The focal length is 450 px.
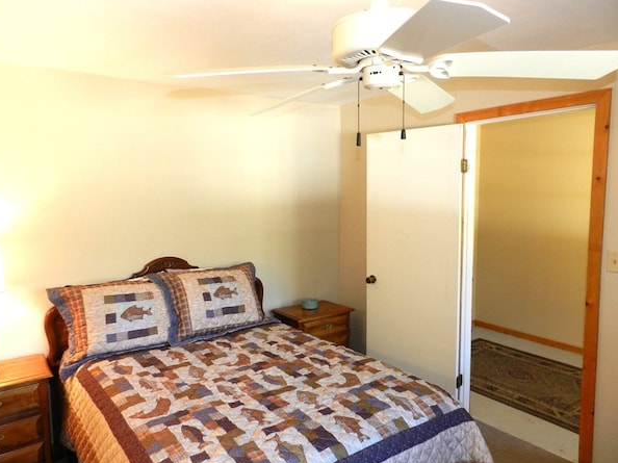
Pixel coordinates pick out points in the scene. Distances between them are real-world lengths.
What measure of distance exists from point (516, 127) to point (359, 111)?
1846mm

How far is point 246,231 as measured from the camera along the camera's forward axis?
10.9 feet

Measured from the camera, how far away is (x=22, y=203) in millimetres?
2451

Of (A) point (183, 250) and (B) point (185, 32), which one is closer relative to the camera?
(B) point (185, 32)

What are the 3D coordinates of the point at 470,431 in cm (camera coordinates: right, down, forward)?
(67, 83, 186)

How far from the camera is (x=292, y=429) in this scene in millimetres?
1608

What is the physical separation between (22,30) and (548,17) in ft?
7.39

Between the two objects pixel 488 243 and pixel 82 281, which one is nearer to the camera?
pixel 82 281

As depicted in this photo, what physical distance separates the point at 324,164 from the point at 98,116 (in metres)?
1.74

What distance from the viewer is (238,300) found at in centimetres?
274

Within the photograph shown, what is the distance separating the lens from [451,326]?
2.89m

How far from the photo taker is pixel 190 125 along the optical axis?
3.02m

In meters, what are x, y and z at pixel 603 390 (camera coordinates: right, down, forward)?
(1.50, 0.81, 2.30)

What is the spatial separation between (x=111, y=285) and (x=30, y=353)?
61 cm

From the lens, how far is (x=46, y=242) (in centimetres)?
253

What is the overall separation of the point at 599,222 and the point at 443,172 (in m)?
0.90

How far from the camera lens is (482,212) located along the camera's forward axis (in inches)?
188

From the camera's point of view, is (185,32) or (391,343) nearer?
(185,32)

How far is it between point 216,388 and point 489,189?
3750 millimetres

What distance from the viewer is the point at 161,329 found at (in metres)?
2.46

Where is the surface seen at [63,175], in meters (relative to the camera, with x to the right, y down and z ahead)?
(-1.42, -0.32, 2.57)

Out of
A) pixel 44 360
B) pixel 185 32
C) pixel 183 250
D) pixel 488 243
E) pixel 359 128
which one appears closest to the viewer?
pixel 185 32

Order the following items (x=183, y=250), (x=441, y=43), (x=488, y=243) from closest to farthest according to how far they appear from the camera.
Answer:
(x=441, y=43), (x=183, y=250), (x=488, y=243)
